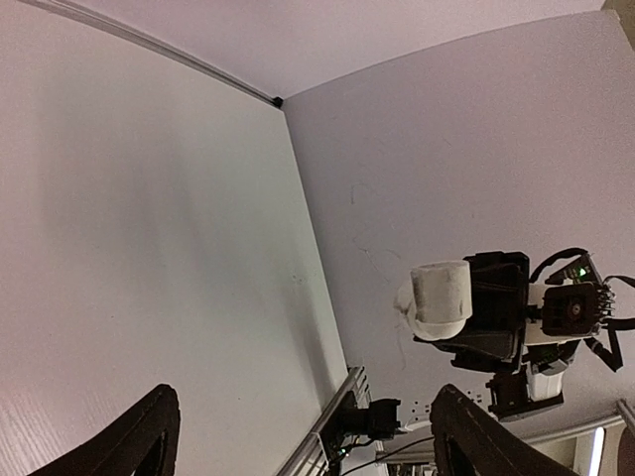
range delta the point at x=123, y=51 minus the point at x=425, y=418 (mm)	-205
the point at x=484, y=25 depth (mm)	640
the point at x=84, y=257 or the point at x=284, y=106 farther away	point at x=284, y=106
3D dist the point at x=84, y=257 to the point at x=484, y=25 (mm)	910
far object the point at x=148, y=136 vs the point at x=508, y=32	point at x=508, y=32
